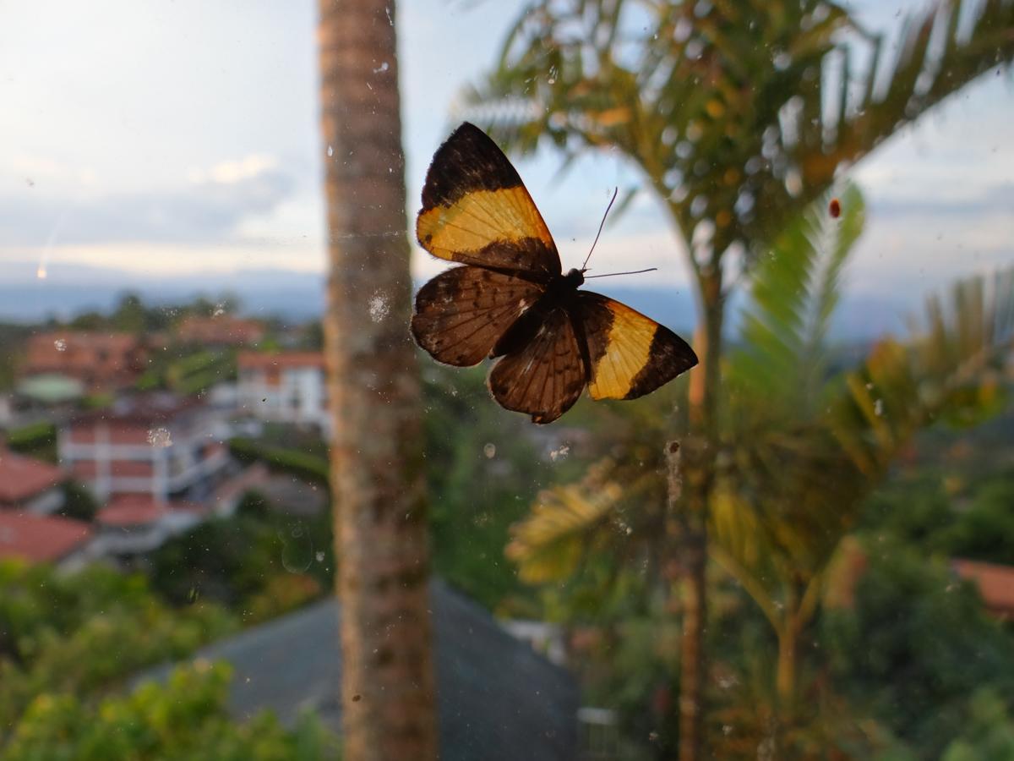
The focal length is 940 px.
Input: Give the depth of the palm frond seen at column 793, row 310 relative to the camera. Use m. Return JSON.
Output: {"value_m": 4.4}
